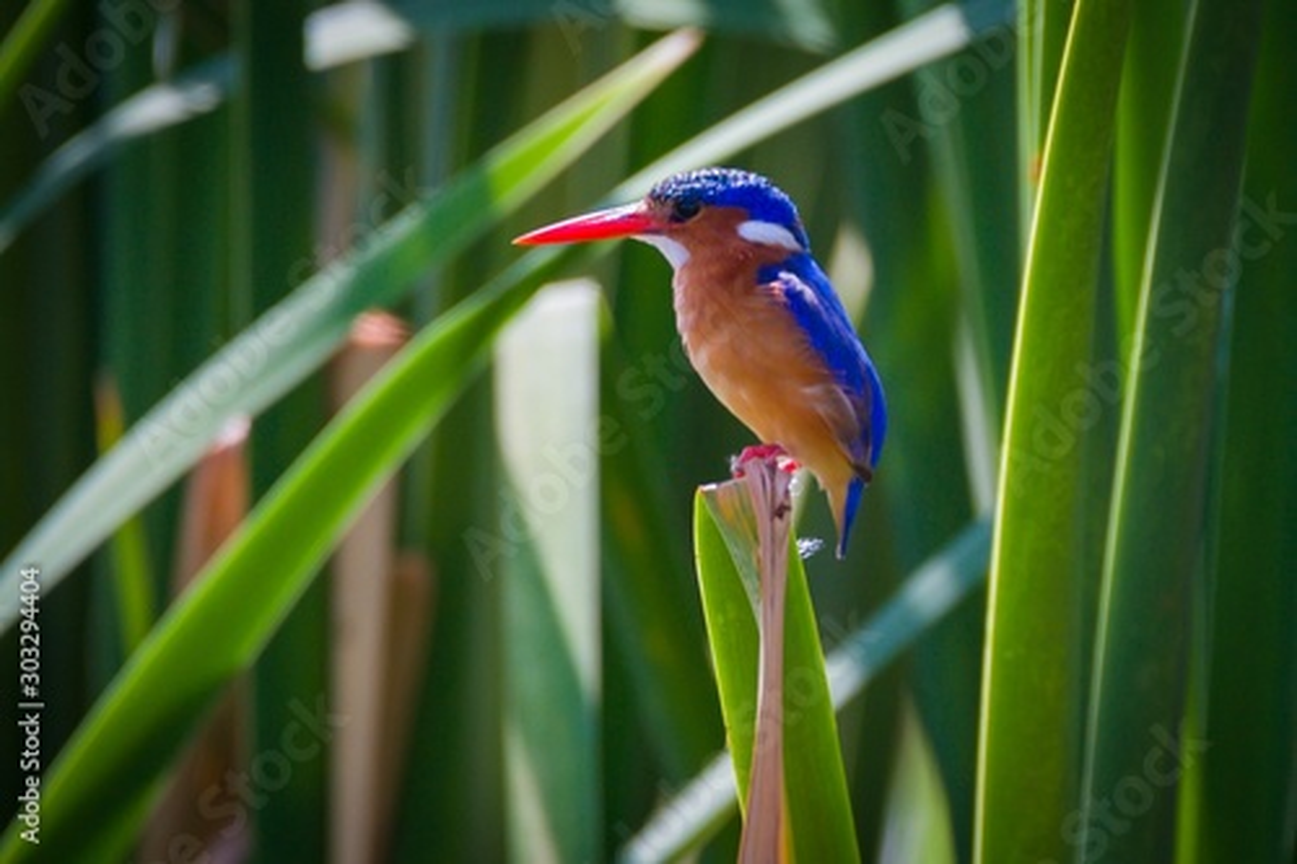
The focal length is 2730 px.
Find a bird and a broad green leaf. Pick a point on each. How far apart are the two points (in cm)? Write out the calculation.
Bird: at (758, 320), depth ≈ 60.9 cm
Broad green leaf: at (551, 572), depth ≈ 74.4 cm
Difference in the image plane ≈ 8.1 cm
Depth difference = 74.4 - 60.9 = 13.5 cm
Total distance = √(difference in the image plane² + depth difference²) = √(8.1² + 13.5²) = 15.7 cm
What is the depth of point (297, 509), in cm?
68.6
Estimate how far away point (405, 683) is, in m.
0.855
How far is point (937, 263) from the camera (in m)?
0.809
